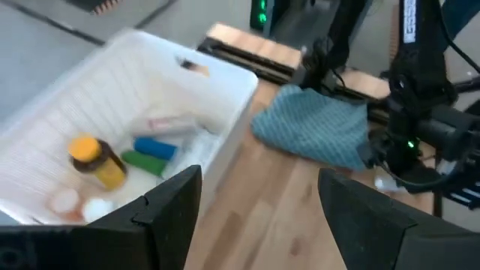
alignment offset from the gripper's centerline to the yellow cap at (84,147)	left: 29.8 cm, down: 11.2 cm
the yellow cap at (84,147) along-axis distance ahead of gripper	30.8 cm
